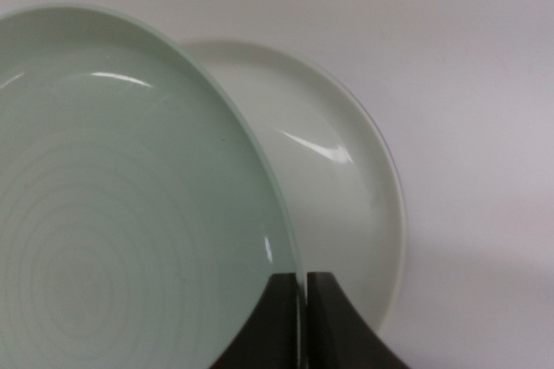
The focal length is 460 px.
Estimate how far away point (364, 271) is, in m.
0.216
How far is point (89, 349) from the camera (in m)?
0.181
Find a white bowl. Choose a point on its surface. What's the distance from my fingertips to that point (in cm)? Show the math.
Where the fingertips would meet: pixel (308, 311), depth ≈ 11.9 cm
White bowl: pixel (354, 194), depth ≈ 21.8 cm
Forward = object depth − fingertip depth = 21.8 − 11.9 = 9.9 cm
Right of the fingertips ≈ 2.8 cm
Down from the fingertips ≈ -2.8 cm
Total distance = √(forward² + right² + down²) = √(9.9² + 2.8² + (-2.8)²) = 10.7 cm
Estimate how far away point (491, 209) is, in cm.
20.4
